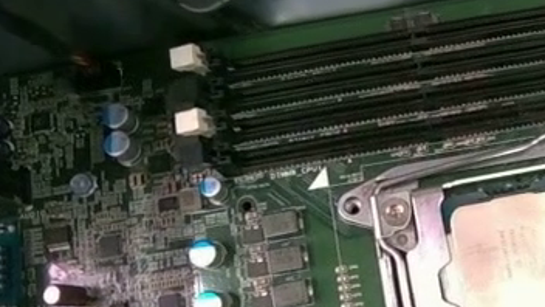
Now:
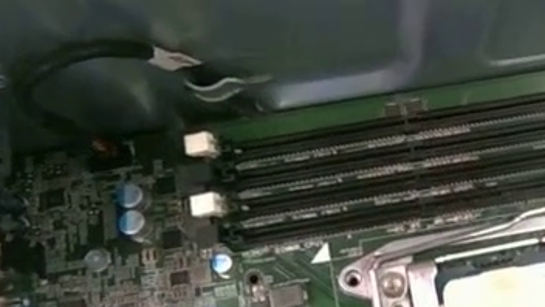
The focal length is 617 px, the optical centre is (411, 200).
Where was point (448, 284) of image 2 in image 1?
[456, 212]
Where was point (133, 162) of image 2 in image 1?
[122, 82]
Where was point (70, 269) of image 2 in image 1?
[56, 194]
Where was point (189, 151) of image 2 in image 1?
[175, 65]
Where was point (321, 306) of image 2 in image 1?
[318, 235]
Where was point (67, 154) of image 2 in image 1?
[53, 74]
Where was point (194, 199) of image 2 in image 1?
[179, 116]
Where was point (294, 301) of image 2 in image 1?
[289, 229]
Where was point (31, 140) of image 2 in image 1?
[12, 55]
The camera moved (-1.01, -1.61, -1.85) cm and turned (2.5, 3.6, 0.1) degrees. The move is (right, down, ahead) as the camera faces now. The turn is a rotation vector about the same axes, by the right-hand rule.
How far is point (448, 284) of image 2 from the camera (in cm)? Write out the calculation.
Match in image 1: (456, 212)
Lens distortion: small
Without the rotation = (456, 212) rotated by (-2.5, -3.6, -0.1) degrees = (417, 239)
Disparity in y = 239 - 284 = -45 px
Pixels from centre = 239 - 200 = 39 px
Depth = (focal length * move down - pixels from centre * move ahead) / disparity = (617 * (-1.61) - 39 * (-1.85)) / (-45) = (-993.37 - (-72.15)) / (-45) = -921.22 / (-45) = 20.5 cm
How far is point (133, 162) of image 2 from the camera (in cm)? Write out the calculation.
Match in image 1: (122, 82)
Lens distortion: small
Without the rotation = (122, 82) rotated by (-2.5, -3.6, -0.1) degrees = (75, 107)
Disparity in x = 75 - 133 = -58 px
Pixels from centre = 75 - 411 = -336 px
Depth = (focal length * move right - pixels from centre * move ahead) / disparity = (617 * (-1.01) - (-336) * (-1.85)) / (-58) = (-623.17 - 621.6) / (-58) = -1244.77 / (-58) = 21.5 cm
